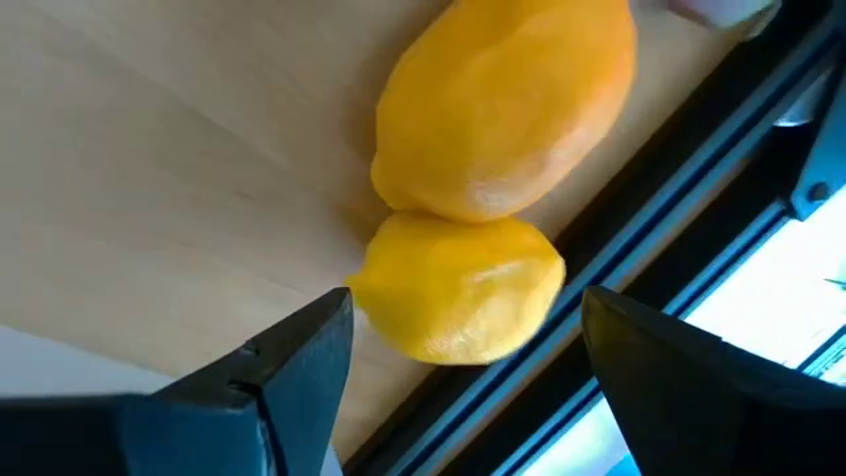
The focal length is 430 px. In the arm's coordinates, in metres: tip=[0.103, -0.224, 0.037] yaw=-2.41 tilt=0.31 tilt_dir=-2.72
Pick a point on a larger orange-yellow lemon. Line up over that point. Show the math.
Larger orange-yellow lemon: pixel (508, 99)
Where the gripper would land: (453, 297)
Error right in the image ≈ 0.010 m
Error up in the image ≈ 0.050 m
Image right, in the arm's axes = (cos(yaw), sin(yaw)) = (cos(-2.41), sin(-2.41)) = (-0.744, -0.668)
Image up, in the arm's axes = (-sin(yaw), cos(yaw)) = (0.668, -0.744)
Move = error right × image right + error up × image up = 0.010 × (-0.744, -0.668) + 0.050 × (0.668, -0.744) = (0.026, -0.044) m
Goal = tip + move = (0.103, -0.224) + (0.026, -0.044) = (0.129, -0.268) m
Length of the move = √(0.026² + (-0.044)²) = 0.051 m
Lined up before moving (within 0.02 m)? 0.051 ≥ 0.02, so no
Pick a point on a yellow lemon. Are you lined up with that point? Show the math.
Yellow lemon: pixel (456, 291)
Where the gripper would land: (453, 297)
Error right in the image ≈ 0.001 m
Error up in the image ≈ 0.001 m
Image right, in the arm's axes = (cos(yaw), sin(yaw)) = (cos(-2.41), sin(-2.41)) = (-0.744, -0.668)
Image up, in the arm's axes = (-sin(yaw), cos(yaw)) = (0.668, -0.744)
Move = error right × image right + error up × image up = 0.001 × (-0.744, -0.668) + 0.001 × (0.668, -0.744) = (0.000, -0.001) m
Goal = tip + move = (0.103, -0.224) + (0.000, -0.001) = (0.103, -0.225) m
Length of the move = √(0.000² + (-0.001)²) = 0.001 m
Lined up (within 0.02 m)? 0.001 < 0.02, so yes
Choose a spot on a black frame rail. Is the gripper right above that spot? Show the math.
Black frame rail: pixel (689, 172)
Where the gripper would land: (453, 297)
Error right in the image ≈ 0.099 m
Error up in the image ≈ 0.019 m
Image right, in the arm's axes = (cos(yaw), sin(yaw)) = (cos(-2.41), sin(-2.41)) = (-0.744, -0.668)
Image up, in the arm's axes = (-sin(yaw), cos(yaw)) = (0.668, -0.744)
Move = error right × image right + error up × image up = 0.099 × (-0.744, -0.668) + 0.019 × (0.668, -0.744) = (-0.061, -0.080) m
Goal = tip + move = (0.103, -0.224) + (-0.061, -0.080) = (0.042, -0.304) m
Length of the move = √((-0.061)² + (-0.080)²) = 0.101 m
Lined up (within 0.02 m)? 0.101 ≥ 0.02, so no
